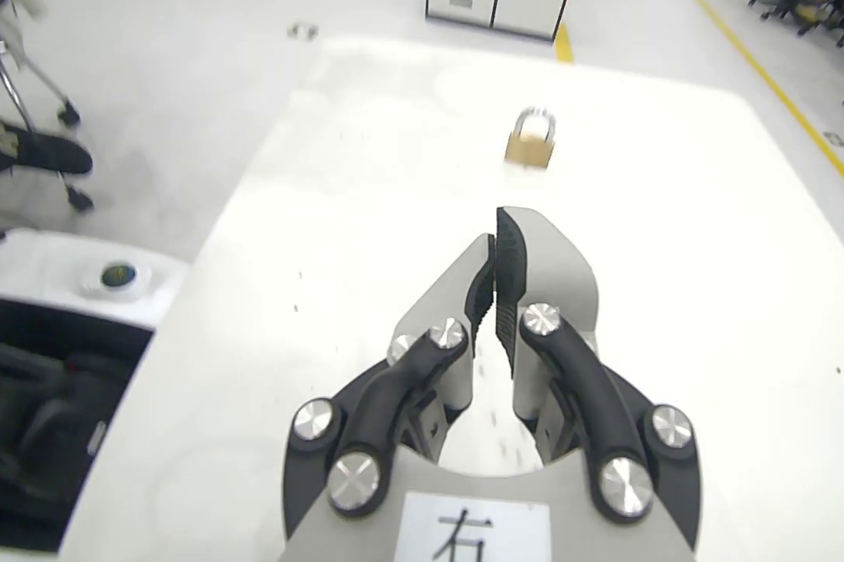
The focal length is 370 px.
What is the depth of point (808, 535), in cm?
19.2
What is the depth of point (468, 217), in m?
0.315
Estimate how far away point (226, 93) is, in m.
1.411
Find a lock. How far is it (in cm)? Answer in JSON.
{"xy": [528, 149], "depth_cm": 35.7}
